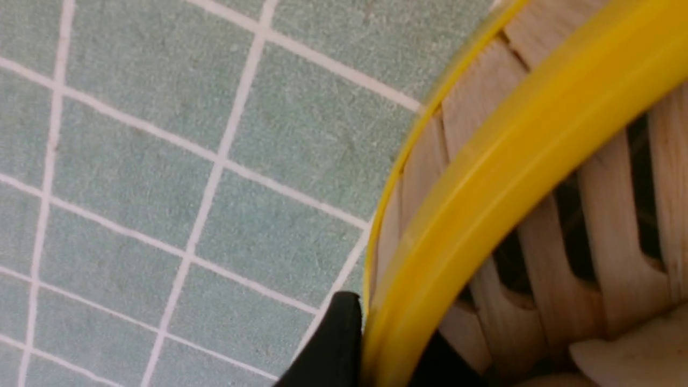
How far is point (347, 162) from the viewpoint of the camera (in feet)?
0.473

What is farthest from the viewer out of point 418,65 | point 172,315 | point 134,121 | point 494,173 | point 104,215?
point 172,315

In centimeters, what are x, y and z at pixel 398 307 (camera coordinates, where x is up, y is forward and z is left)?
(-1.6, 7.4, -0.7)

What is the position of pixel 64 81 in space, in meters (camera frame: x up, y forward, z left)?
(0.036, 0.145, 0.086)

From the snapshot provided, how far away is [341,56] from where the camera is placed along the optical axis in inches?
5.02

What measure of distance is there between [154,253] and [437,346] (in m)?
0.123

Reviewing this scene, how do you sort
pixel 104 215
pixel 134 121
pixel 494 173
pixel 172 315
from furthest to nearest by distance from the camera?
pixel 172 315 → pixel 104 215 → pixel 134 121 → pixel 494 173

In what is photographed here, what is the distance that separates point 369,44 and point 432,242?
0.073 meters

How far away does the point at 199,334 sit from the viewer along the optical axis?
0.633 ft

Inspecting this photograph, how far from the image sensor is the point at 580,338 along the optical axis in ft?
0.377

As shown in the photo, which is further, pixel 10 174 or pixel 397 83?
pixel 10 174

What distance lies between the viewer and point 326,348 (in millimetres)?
88

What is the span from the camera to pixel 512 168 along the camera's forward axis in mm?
63

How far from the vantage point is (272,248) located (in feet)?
0.544

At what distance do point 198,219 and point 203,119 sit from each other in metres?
0.037

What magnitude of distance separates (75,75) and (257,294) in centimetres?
9.2

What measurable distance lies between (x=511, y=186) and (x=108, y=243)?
15.7 centimetres

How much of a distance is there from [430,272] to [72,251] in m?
0.159

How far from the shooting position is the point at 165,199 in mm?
161

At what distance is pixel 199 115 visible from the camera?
0.143 metres

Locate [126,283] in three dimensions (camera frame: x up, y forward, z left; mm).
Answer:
(-31, 185, 86)

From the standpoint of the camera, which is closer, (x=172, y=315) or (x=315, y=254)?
(x=315, y=254)

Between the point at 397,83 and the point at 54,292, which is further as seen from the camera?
the point at 54,292
